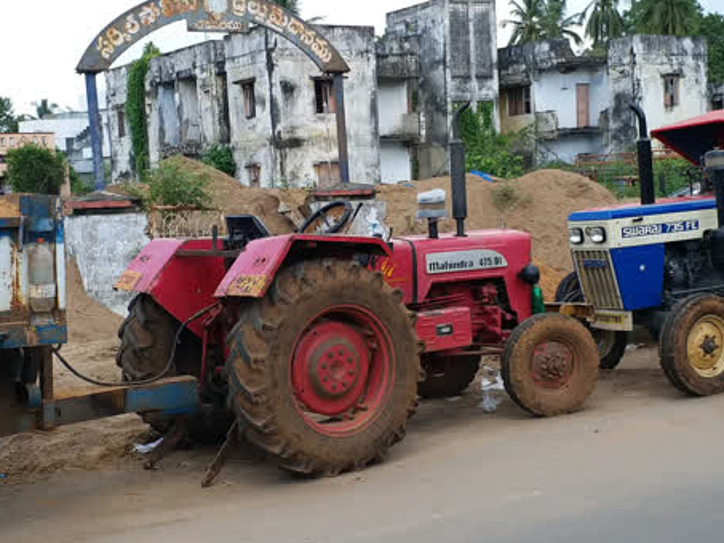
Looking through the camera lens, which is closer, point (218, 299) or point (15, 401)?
point (15, 401)

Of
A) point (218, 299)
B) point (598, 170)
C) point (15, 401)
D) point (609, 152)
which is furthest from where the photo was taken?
point (609, 152)

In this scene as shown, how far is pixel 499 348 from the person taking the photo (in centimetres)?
747

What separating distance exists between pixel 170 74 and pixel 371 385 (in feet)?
109

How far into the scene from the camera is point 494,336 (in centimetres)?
766

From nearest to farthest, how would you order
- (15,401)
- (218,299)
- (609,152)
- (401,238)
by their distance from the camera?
(15,401), (218,299), (401,238), (609,152)

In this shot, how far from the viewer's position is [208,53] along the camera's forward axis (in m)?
35.1

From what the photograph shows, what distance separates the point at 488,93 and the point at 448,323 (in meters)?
32.8

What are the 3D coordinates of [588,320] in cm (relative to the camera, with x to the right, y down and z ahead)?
(186, 40, 830)

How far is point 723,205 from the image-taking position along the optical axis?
817 cm

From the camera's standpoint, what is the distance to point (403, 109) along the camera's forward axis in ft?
125

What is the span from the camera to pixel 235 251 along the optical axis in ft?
22.4

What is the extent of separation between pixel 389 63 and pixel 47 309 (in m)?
33.5

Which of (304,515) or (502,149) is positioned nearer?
(304,515)

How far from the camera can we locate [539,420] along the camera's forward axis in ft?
23.7

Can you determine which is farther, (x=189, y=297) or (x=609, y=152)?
(x=609, y=152)

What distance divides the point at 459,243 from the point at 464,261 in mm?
138

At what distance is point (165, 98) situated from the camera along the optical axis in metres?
38.6

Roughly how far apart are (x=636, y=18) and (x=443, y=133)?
18.1 m

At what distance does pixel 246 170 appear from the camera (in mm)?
34641

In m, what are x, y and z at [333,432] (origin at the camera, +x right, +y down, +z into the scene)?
(-0.18, 0.98, 6.08)

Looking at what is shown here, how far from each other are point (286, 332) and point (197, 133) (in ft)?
104

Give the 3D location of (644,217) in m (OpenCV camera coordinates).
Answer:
(2.23, -0.43, 8.03)
